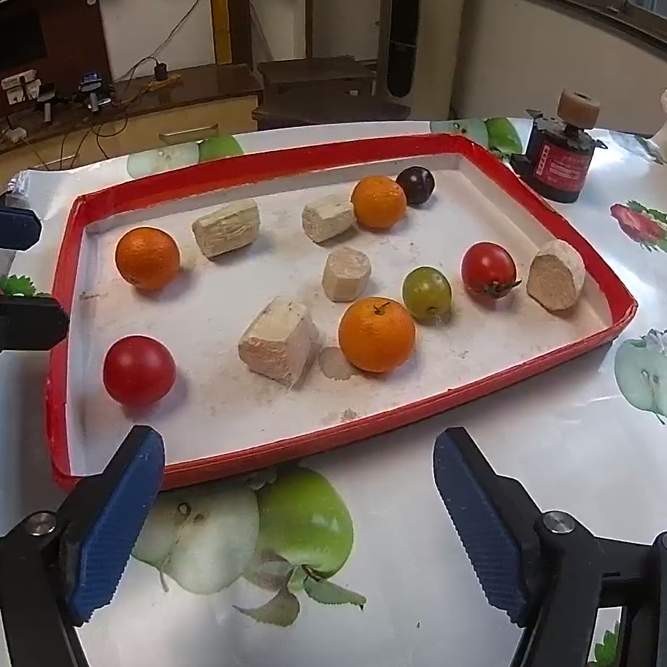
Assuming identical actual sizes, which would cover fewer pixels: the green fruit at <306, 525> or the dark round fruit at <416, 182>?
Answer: The dark round fruit
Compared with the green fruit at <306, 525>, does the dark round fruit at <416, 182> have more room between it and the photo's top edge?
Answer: No
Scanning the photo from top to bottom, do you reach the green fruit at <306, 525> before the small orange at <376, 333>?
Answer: No
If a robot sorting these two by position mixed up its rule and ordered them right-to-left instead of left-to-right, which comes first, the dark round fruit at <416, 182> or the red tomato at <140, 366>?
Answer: The dark round fruit
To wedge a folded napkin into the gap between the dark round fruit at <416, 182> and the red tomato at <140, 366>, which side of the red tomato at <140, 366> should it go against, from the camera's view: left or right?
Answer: Right
